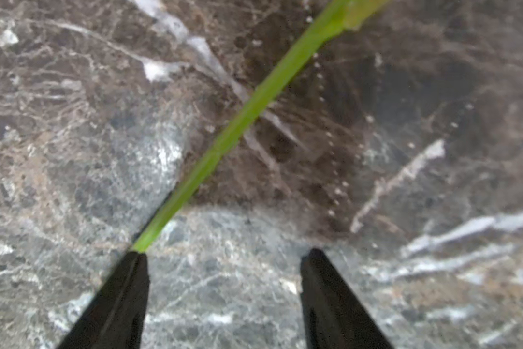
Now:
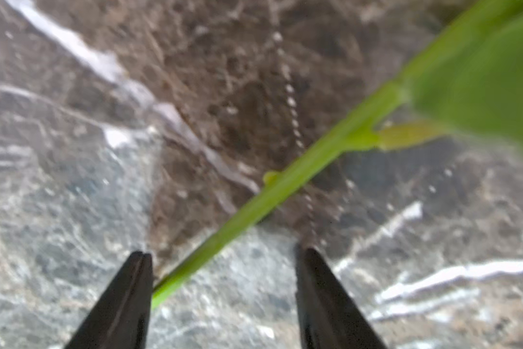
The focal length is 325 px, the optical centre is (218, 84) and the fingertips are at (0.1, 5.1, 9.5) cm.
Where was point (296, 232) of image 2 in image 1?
[318, 171]
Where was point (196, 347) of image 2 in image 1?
[219, 301]
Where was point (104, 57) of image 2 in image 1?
out of view
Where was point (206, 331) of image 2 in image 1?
[229, 282]
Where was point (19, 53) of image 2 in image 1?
out of view
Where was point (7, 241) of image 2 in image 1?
[53, 176]
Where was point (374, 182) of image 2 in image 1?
[394, 117]
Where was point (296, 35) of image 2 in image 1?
out of view
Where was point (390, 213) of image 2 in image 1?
[411, 151]
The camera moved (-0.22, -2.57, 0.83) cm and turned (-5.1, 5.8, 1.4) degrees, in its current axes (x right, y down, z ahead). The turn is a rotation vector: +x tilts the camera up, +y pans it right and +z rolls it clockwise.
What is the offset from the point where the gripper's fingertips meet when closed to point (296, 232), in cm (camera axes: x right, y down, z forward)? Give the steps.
Match in image 1: (318, 171)
Lens distortion: small
With the camera's turn undone = (318, 171) rotated by (5.1, -5.8, -1.4) degrees = (283, 137)
Parallax in y = 137 − 232 = -95 px
Pixels from centre = 137 − 84 = 53 px
Depth = (focal length × move down − pixels from centre × move ahead) ÷ parallax = (325 × (-2.57) − 53 × 0.83) ÷ (-95) = (-835.25 − 43.99) ÷ (-95) = -879.24 ÷ (-95) = 9.3 cm
Right of the camera ≈ 2.2 cm
Down from the camera ≈ 3.9 cm
From the fingertips = (right, down, depth) − fingertips = (2.2, 3.9, 9.3) − (0.1, 5.1, 9.5) = (2.1, -1.2, -0.2) cm
If I closed now, would that point be between the fingertips? maybe
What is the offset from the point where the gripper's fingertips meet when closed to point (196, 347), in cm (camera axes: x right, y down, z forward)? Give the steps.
Match in image 1: (219, 301)
Lens distortion: small
With the camera's turn undone = (219, 301) rotated by (5.1, -5.8, -1.4) degrees = (192, 262)
Parallax in y = 262 − 347 = -85 px
Pixels from centre = 262 − 84 = 178 px
Depth = (focal length × move down − pixels from centre × move ahead) ÷ parallax = (325 × (-2.57) − 178 × 0.83) ÷ (-85) = (-835.25 − 147.74) ÷ (-85) = -982.99 ÷ (-85) = 11.6 cm
Right of the camera ≈ -0.8 cm
Down from the camera ≈ 8.7 cm
From the fingertips = (right, down, depth) − fingertips = (-0.8, 8.7, 11.6) − (0.1, 5.1, 9.5) = (-0.9, 3.6, 2.1) cm
If I closed now, would that point be between the fingertips? no
